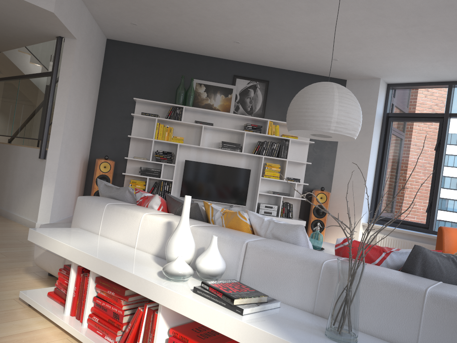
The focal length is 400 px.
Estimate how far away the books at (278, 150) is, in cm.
660.8
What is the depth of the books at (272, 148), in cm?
660.0
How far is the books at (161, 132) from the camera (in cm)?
644.6
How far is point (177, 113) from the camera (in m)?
6.449
